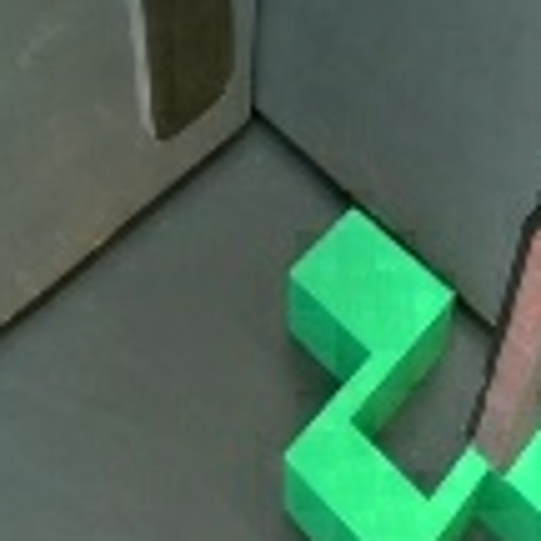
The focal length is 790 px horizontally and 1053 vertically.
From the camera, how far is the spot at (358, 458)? about 12.0 inches
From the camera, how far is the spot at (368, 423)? about 13.2 inches
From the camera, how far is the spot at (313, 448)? about 12.1 inches
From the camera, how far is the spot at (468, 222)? about 15.1 inches
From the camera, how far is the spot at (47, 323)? about 15.0 inches
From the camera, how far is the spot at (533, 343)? about 4.8 inches
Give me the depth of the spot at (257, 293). about 15.4 inches
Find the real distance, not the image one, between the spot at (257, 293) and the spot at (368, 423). about 3.3 inches
